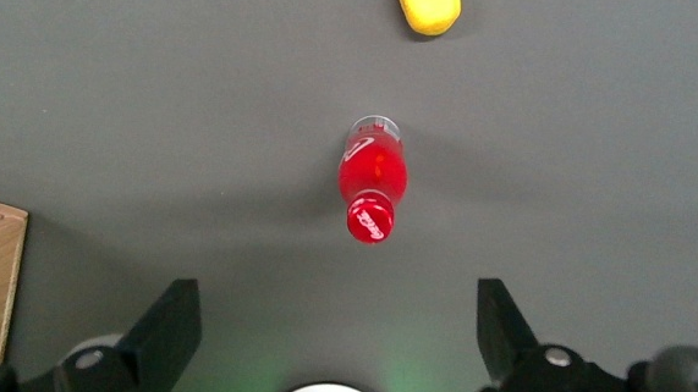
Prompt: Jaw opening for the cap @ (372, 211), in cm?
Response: About 2.6 centimeters.

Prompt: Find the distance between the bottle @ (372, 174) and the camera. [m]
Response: About 0.311 meters.

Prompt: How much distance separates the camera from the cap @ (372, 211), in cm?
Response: About 27.4 centimeters.

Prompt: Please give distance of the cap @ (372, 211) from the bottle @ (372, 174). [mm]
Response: About 41 millimeters.

